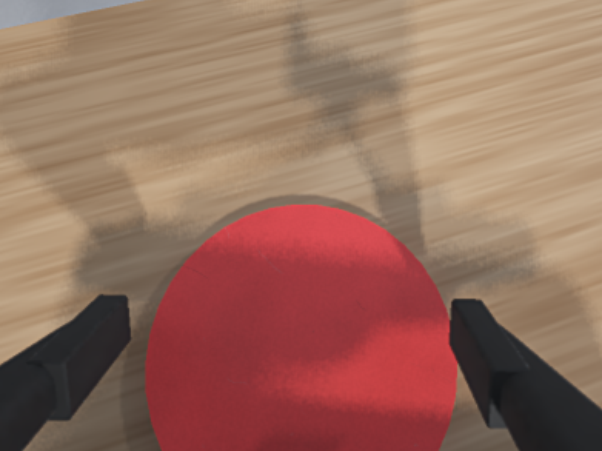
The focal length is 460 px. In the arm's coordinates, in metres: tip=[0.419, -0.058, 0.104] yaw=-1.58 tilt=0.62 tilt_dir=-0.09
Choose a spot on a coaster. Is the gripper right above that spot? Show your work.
Coaster: pixel (301, 348)
Where the gripper would land if lowered straight down: (289, 327)
Gap right in the picture: about 0.003 m
Gap up in the picture: about -0.006 m
Picture right, in the arm's axes = (cos(yaw), sin(yaw)) = (cos(-1.58), sin(-1.58)) = (-0.009, -1.000)
Picture up, in the arm's axes = (-sin(yaw), cos(yaw)) = (1.000, -0.009)
Move = gap right * picture right + gap up * picture up = 0.003 * (-0.009, -1.000) + (-0.006) * (1.000, -0.009) = (-0.006, -0.003) m
Target = tip + move = (0.419, -0.058) + (-0.006, -0.003) = (0.413, -0.061) m
Length of the move = sqrt((-0.006)^2 + (-0.003)^2) = 0.007 m
Lined up (within 0.02 m)? 0.007 < 0.02, so yes
